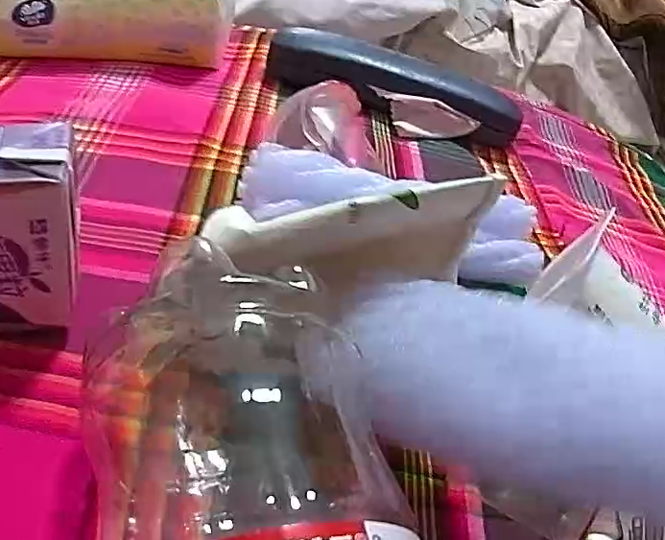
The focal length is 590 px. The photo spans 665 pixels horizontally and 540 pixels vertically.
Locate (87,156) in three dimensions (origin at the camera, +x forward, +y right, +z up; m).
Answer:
(0.231, -0.099, 0.052)

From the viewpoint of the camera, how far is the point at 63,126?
0.498 feet

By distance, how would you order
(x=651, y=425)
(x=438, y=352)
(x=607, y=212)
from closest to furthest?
(x=651, y=425)
(x=438, y=352)
(x=607, y=212)

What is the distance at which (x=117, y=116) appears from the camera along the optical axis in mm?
260

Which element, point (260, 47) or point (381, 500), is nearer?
point (381, 500)

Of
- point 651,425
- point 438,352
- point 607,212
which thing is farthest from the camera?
point 607,212

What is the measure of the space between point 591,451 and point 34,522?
0.399 ft

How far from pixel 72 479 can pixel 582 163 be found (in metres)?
0.353

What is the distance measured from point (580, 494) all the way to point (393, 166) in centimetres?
20.7

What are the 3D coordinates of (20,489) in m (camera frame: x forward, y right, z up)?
(0.121, -0.075, -0.050)

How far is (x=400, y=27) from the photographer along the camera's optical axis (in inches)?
22.53

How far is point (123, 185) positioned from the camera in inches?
8.71

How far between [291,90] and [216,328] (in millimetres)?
242

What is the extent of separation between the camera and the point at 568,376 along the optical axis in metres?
0.100

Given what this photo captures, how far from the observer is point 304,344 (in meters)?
0.108

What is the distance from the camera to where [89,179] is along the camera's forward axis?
219mm

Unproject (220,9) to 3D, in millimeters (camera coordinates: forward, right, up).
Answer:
(296, -55, 145)

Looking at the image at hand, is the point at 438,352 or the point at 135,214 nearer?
the point at 438,352

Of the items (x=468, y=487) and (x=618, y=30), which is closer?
(x=468, y=487)

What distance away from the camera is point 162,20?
11.54 inches

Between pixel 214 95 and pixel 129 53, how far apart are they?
6.0cm

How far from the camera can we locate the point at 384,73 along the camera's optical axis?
0.315 m

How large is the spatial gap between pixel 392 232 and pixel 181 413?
7.5 cm
